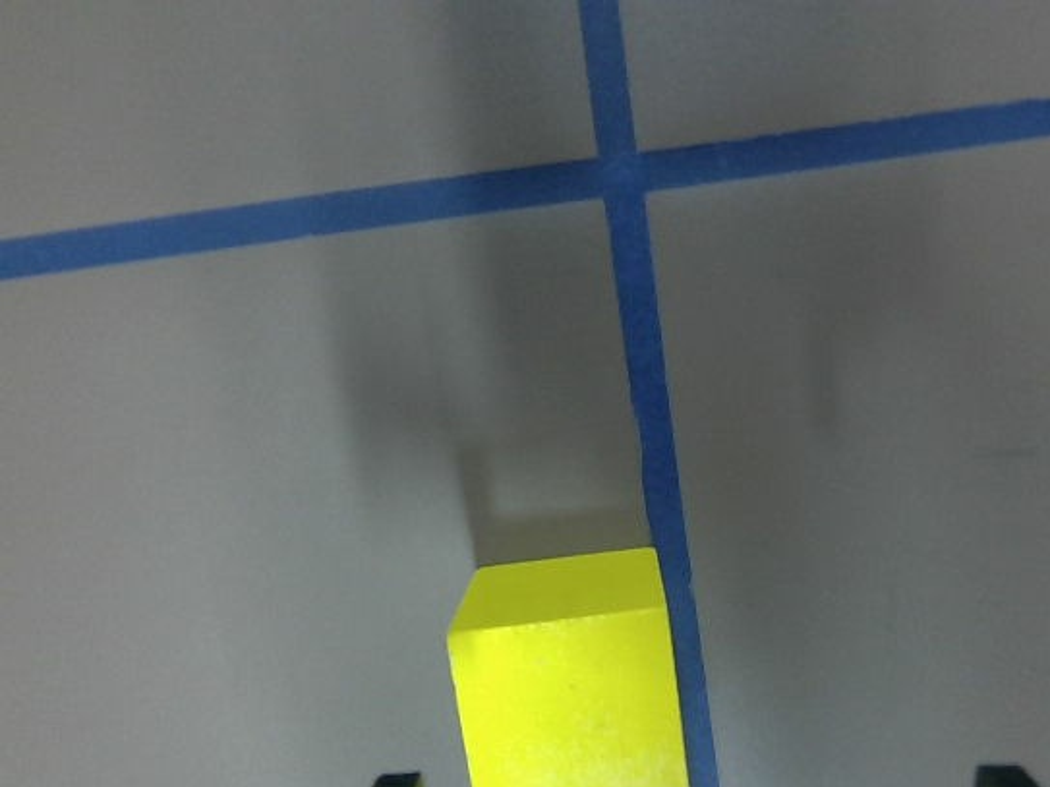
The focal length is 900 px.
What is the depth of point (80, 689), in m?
0.25
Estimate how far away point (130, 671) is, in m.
0.25
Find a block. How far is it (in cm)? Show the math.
Position in the image: (561, 652)
Opposite edges: (459, 706), (674, 680)
Apparent span = sqrt((674 - 459)**2 + (706 - 680)**2) = 217 px
Real span ~ 4.8 cm
Depth = focal length * real span / apparent span = 900 * 4.8 / 217 = 19.9 cm
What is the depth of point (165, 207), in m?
0.22
